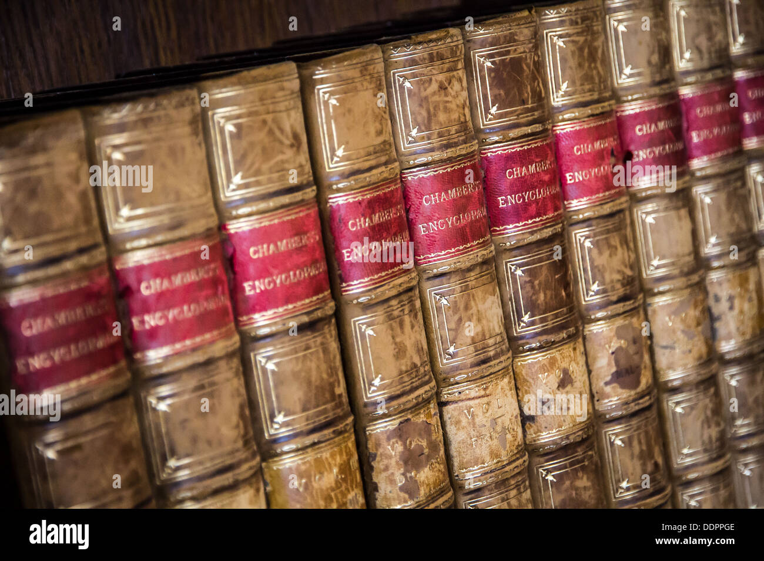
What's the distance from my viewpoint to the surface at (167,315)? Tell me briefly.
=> About 36.9 cm.
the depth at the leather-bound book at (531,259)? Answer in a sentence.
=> It's roughly 44.9 cm from the lens.
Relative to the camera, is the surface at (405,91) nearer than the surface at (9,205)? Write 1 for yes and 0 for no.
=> 0
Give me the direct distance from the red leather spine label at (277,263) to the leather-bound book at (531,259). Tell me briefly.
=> 12.0 cm
